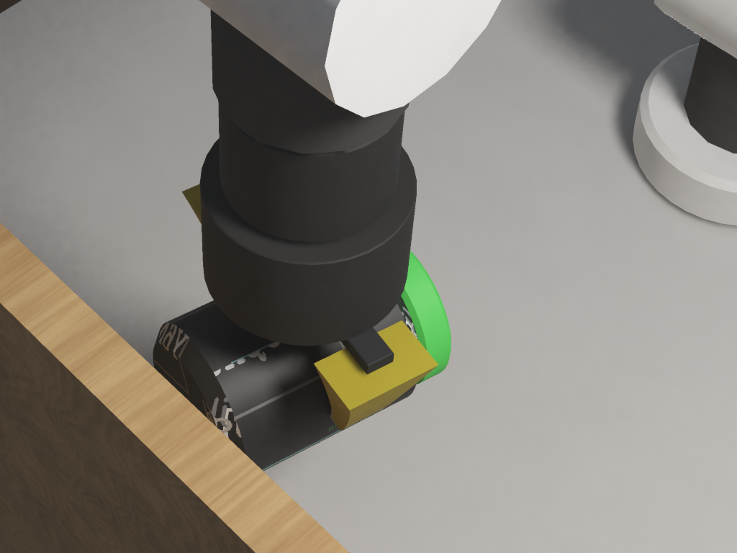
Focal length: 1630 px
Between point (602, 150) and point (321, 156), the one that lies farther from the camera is point (602, 150).
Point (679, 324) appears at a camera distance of 847 millimetres.
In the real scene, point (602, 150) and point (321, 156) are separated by 420 millimetres, point to point.
